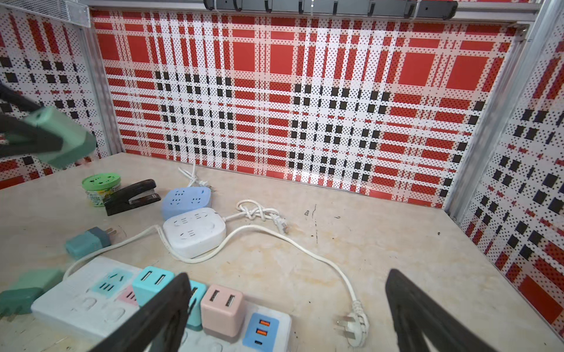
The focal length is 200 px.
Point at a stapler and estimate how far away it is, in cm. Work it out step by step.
Position in the image: (138, 194)
Opposite edges: (127, 186), (134, 208)
Size in pixels = sqrt((134 - 127)^2 + (208 - 186)^2) = 23 px
Physical size ≈ 4.9 cm
Depth = focal length * physical size / size in pixels = 200 * 4.9 / 23 = 42.6 cm
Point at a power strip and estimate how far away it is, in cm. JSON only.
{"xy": [91, 303], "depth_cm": 23.6}
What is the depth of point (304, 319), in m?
0.270
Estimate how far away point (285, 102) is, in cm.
62.1
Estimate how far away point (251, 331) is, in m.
0.223
